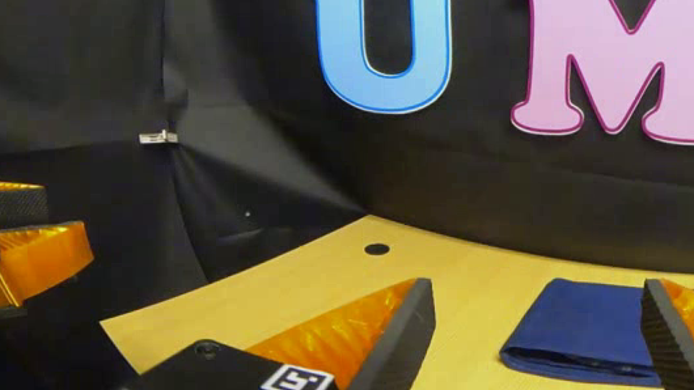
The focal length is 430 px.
measured depth of the point at x=576, y=64 = 19 in
the point at x=657, y=100 to the point at x=541, y=355 straight line = 17 in
the black cloth wall at x=608, y=193 vs the point at x=657, y=100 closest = the point at x=657, y=100
camera range to the point at x=489, y=176 = 27 in
the point at x=541, y=355 depth from viewpoint = 19 in
closer to viewer the point at x=589, y=174 vs the point at x=252, y=304 = the point at x=589, y=174
Distance (the black cloth wall at x=608, y=193, the jeans at x=583, y=331) = 10 in
